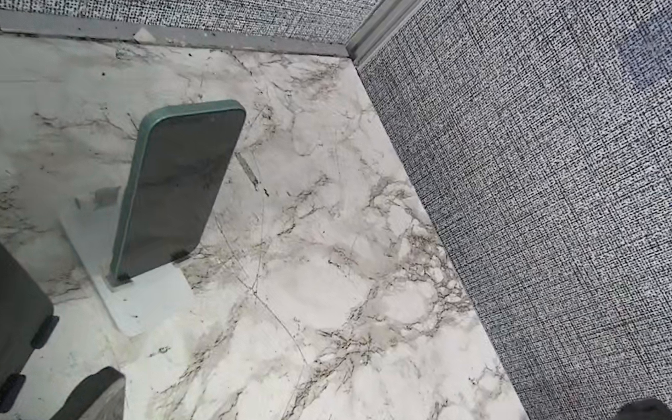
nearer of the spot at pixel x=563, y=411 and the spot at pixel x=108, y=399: The spot at pixel x=108, y=399.
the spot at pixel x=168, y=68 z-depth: 50 cm.
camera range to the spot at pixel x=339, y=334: 49 cm.
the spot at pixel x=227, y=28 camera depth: 60 cm.
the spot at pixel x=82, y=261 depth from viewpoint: 36 cm.
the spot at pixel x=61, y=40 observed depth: 44 cm.
